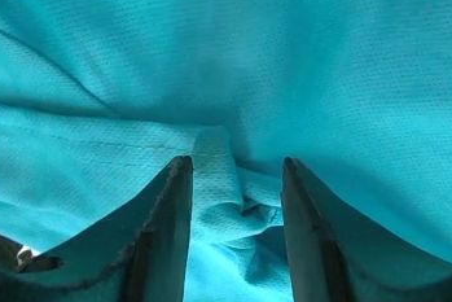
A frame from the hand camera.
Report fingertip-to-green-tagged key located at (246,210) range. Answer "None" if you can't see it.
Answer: None
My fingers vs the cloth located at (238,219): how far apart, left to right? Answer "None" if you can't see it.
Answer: right 1 mm
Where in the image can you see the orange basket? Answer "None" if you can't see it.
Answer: None
